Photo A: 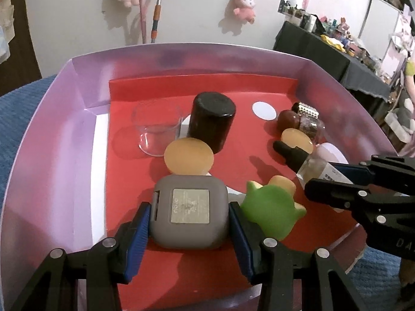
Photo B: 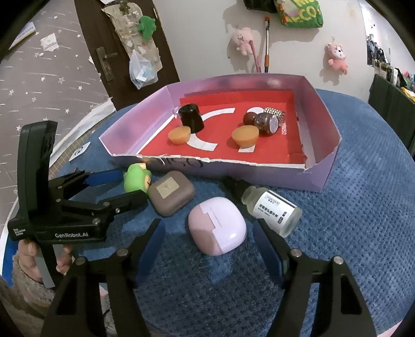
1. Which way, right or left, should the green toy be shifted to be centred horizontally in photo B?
Right.
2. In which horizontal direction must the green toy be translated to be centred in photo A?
Left.
